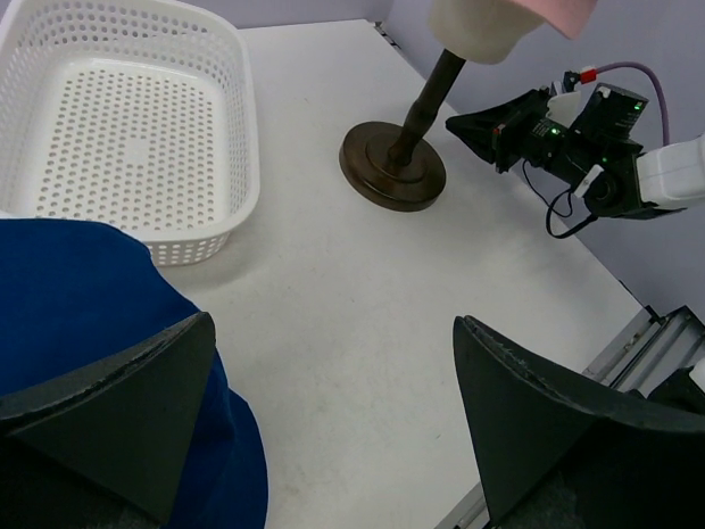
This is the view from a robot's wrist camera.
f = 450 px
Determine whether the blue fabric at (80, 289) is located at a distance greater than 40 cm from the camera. Nope.
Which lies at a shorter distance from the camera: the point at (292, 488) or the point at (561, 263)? point at (292, 488)
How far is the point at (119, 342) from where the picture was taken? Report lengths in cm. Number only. 17.2
